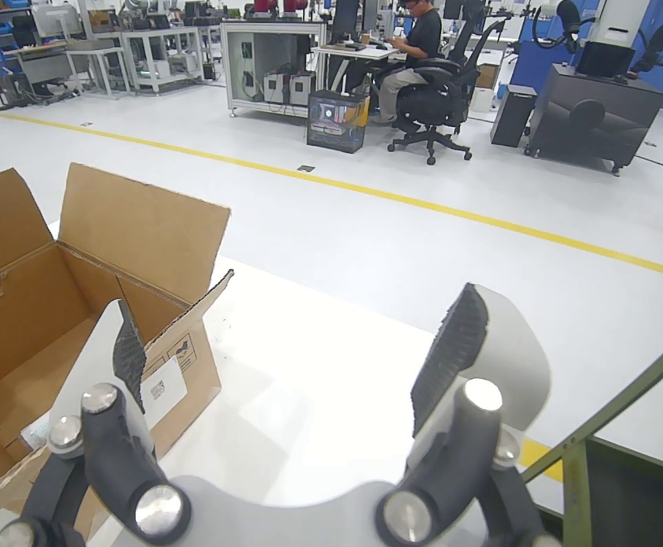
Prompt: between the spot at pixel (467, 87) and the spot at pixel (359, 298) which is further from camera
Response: the spot at pixel (467, 87)

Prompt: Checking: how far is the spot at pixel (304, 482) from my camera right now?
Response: 0.38 m

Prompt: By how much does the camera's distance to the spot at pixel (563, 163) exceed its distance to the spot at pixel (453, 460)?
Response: 2.93 m

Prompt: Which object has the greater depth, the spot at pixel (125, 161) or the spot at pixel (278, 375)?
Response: the spot at pixel (125, 161)

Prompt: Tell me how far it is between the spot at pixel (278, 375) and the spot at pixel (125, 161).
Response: 2.84 m

